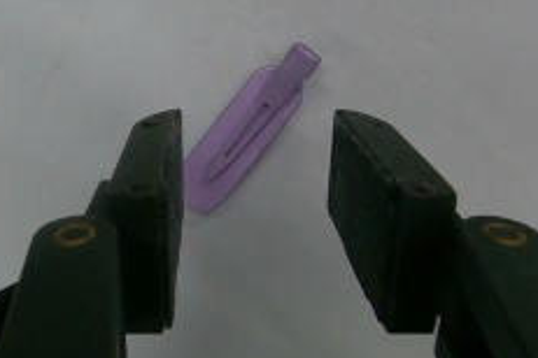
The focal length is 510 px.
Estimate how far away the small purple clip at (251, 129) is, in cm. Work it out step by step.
Actual size: about 1.5 cm
Opposite edges: (226, 110), (269, 143)
Apparent size = sqrt((269 - 226)^2 + (143 - 110)^2) = 54 px
Depth = focal length * actual size / apparent size = 510 * 1.5 / 54 = 14.2 cm
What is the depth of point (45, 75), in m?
0.15
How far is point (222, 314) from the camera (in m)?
0.14
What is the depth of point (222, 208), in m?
0.14
